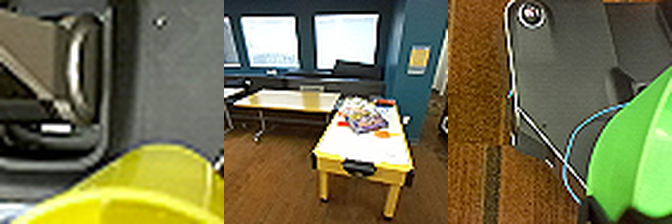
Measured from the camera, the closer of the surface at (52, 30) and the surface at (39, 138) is the surface at (52, 30).
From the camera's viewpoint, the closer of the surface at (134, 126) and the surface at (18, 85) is the surface at (18, 85).
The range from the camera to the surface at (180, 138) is 0.406 m.
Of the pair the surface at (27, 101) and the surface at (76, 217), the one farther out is the surface at (27, 101).
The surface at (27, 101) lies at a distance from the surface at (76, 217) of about 0.243 m.
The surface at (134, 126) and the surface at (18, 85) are 0.138 m apart.
